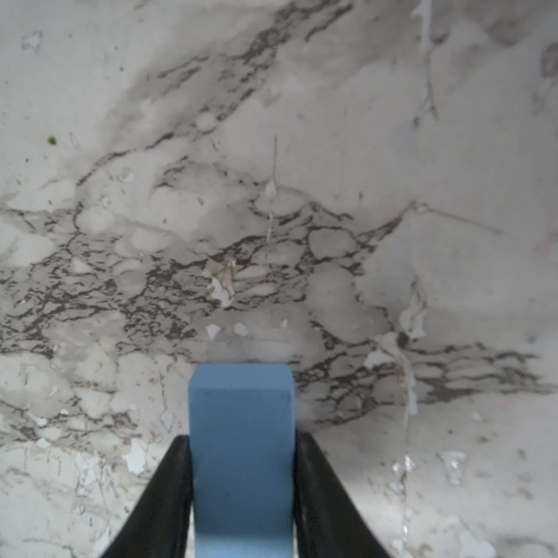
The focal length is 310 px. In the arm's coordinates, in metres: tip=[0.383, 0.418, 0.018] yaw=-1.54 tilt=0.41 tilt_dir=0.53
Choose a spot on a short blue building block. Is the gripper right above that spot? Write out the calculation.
Short blue building block: pixel (241, 410)
Spot straight below the gripper: (236, 455)
Offset right in the image ≈ 0.004 m
Offset up in the image ≈ 0.019 m
Image right, in the arm's axes = (cos(yaw), sin(yaw)) = (cos(-1.54), sin(-1.54)) = (0.031, -1.000)
Image up, in the arm's axes = (-sin(yaw), cos(yaw)) = (1.000, 0.031)
Move = offset right × image right + offset up × image up = 0.004 × (0.031, -1.000) + 0.019 × (1.000, 0.031) = (0.019, -0.003) m
Target = tip + move = (0.383, 0.418) + (0.019, -0.003) = (0.402, 0.415) m
Length of the move = √(0.019² + (-0.003)²) = 0.019 m
Lined up (within 0.02 m)? 0.019 < 0.02, so yes
